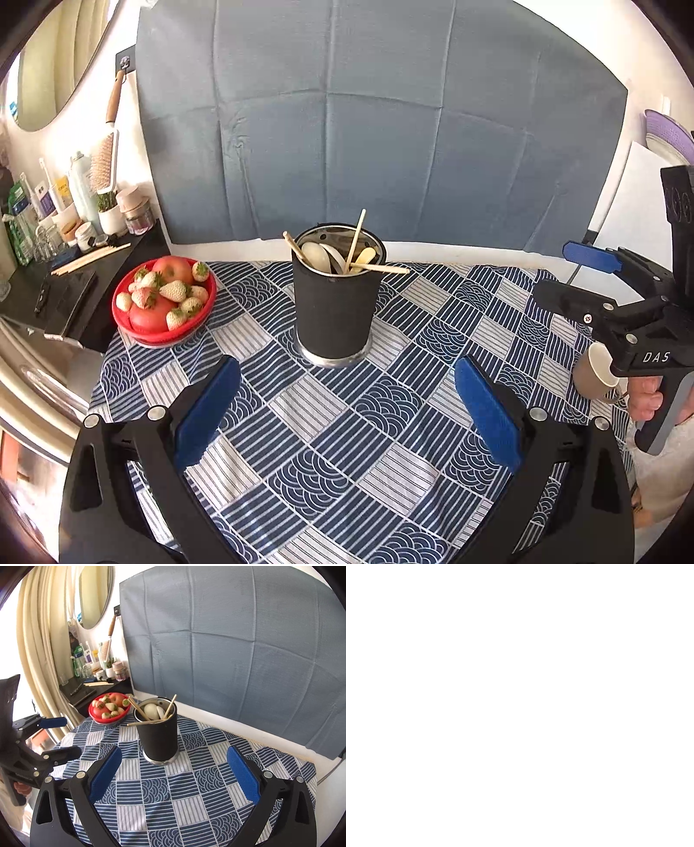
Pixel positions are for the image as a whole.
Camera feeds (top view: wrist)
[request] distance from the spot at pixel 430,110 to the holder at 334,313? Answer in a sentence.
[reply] It's about 38.9 cm.
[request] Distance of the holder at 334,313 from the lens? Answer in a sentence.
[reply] That's 29.3 cm.
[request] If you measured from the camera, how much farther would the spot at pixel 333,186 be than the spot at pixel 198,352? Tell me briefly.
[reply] By about 14.0 cm.
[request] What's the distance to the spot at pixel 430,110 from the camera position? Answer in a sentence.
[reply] It's roughly 38.7 cm from the lens.
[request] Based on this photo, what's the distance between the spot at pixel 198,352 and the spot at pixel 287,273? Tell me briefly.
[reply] Somewhere around 22.1 cm.
